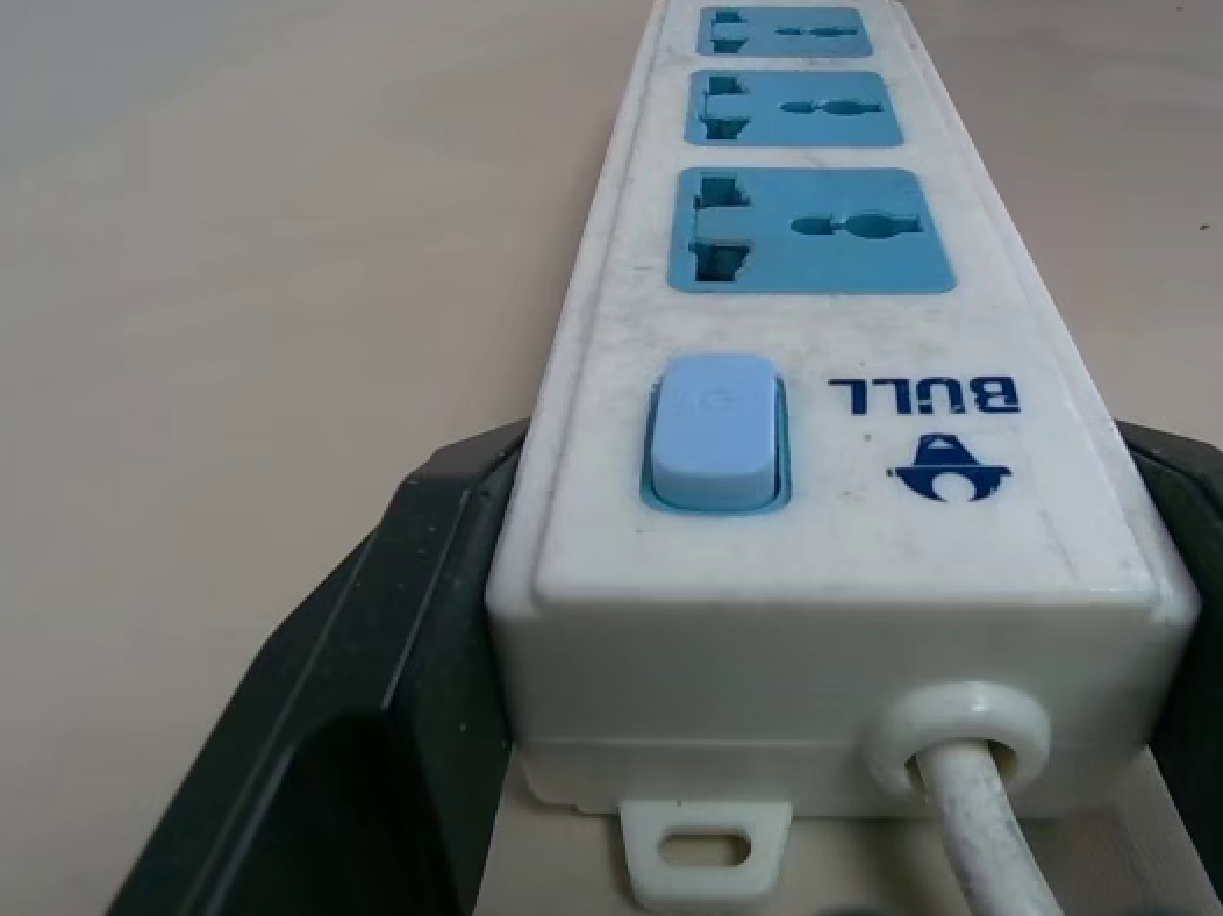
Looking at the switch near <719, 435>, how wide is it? ~1.1 cm
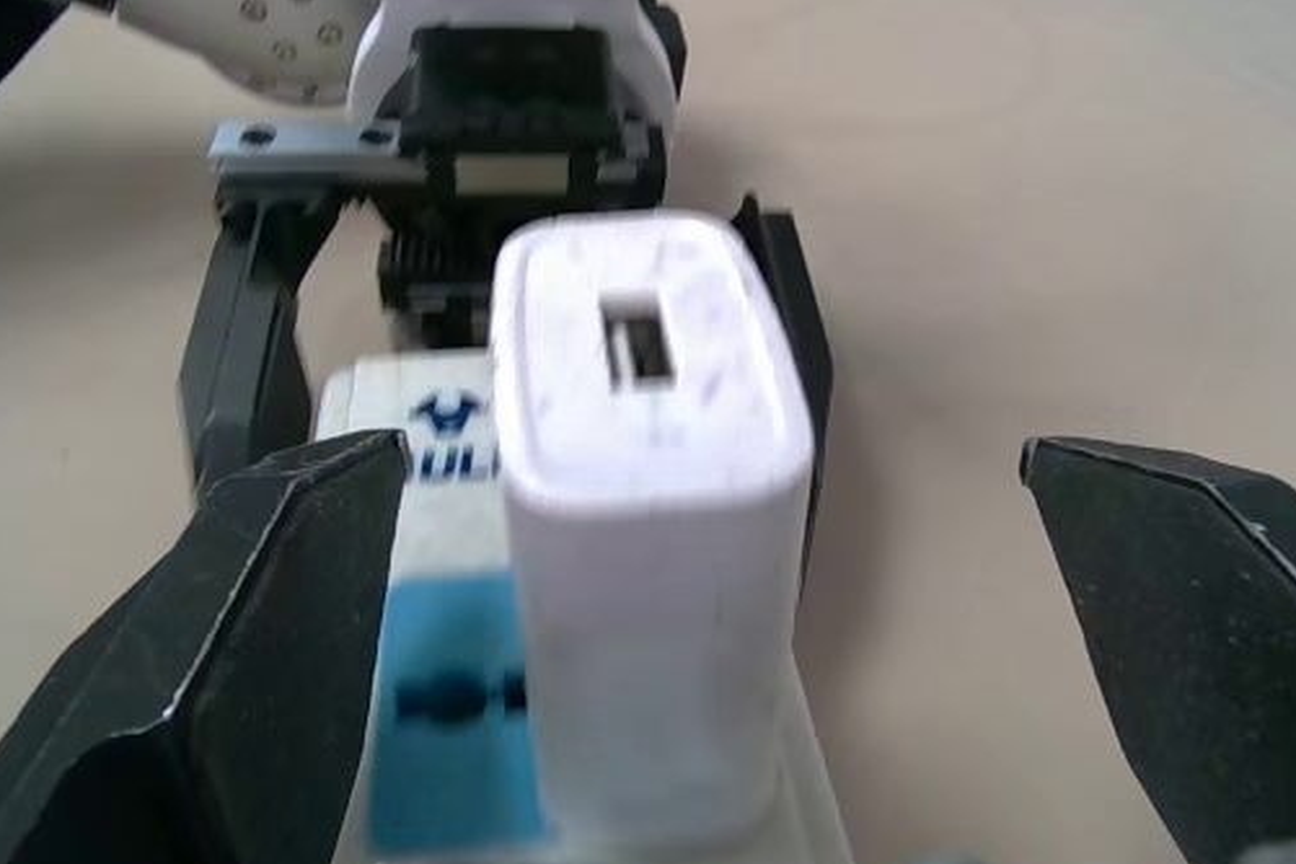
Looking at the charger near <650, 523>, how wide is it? ~2.4 cm
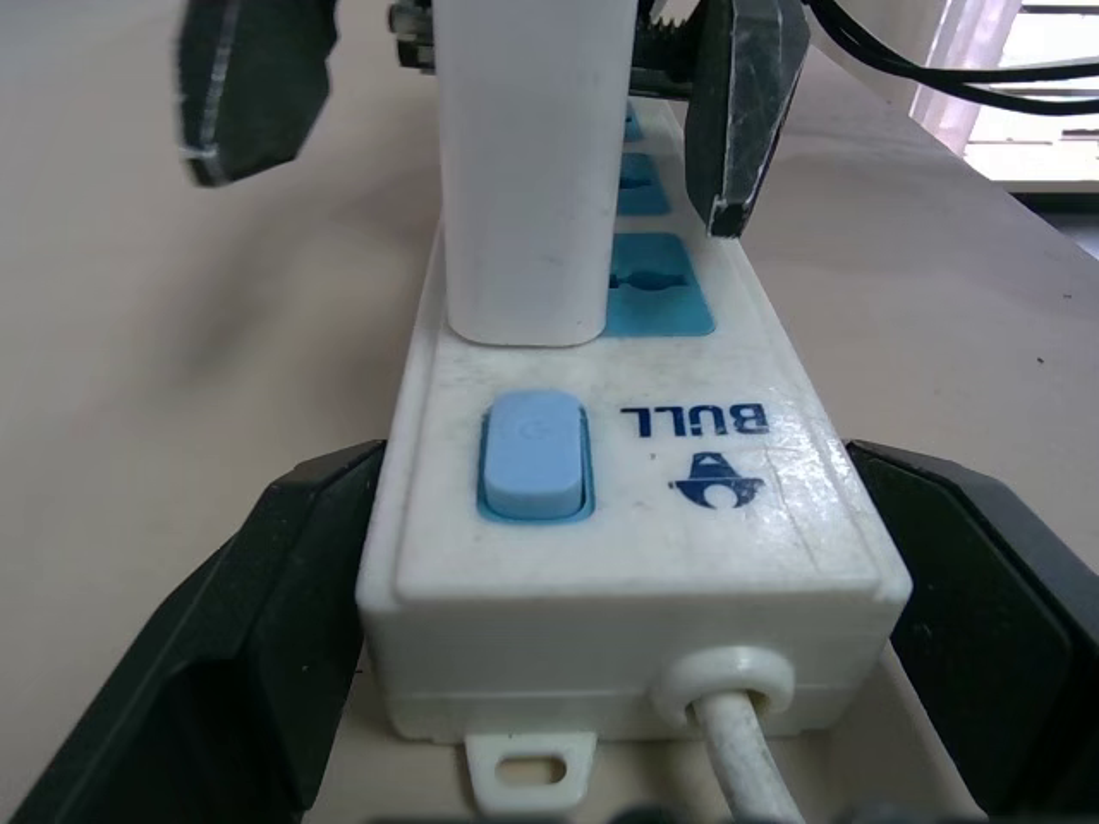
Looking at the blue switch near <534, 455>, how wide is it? ~1.2 cm
